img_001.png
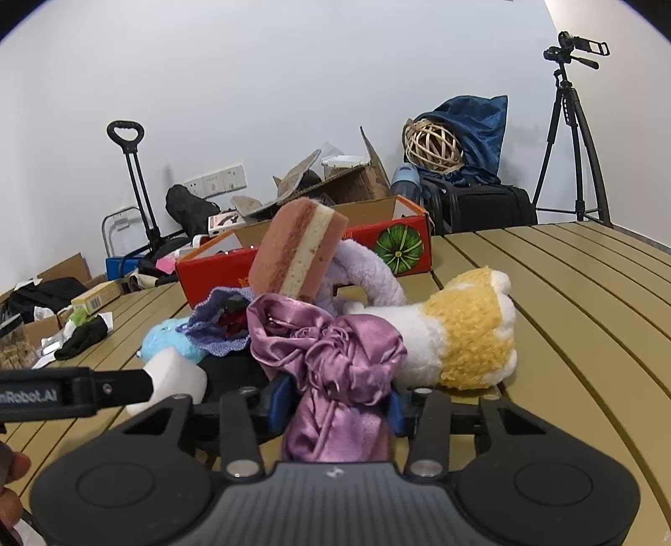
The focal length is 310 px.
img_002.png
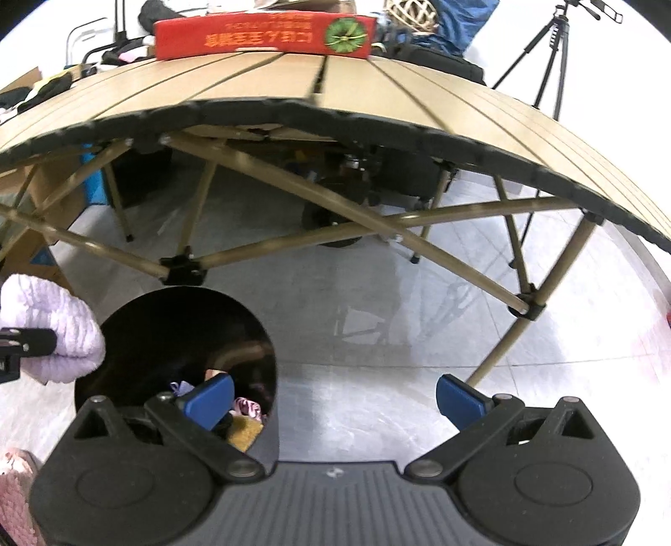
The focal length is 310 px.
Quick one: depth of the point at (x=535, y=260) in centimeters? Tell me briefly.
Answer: The depth at the point at (x=535, y=260) is 95.2 cm.
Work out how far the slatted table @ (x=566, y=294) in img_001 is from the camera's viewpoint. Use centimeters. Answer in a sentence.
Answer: The distance from the camera to the slatted table @ (x=566, y=294) in img_001 is 25.0 cm.
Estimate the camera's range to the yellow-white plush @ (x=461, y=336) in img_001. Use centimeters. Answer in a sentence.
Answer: Along the camera's viewing axis, the yellow-white plush @ (x=461, y=336) in img_001 is 15.4 cm out.
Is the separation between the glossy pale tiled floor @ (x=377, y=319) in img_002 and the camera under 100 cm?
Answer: Yes
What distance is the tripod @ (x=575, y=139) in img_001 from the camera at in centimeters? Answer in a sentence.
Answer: The tripod @ (x=575, y=139) in img_001 has a depth from the camera of 66.7 cm.
